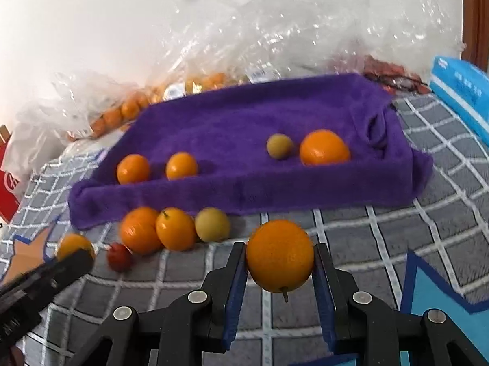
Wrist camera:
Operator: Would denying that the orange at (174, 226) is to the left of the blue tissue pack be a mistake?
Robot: yes
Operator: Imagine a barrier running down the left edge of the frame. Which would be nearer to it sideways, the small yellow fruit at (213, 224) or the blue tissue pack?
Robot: the small yellow fruit
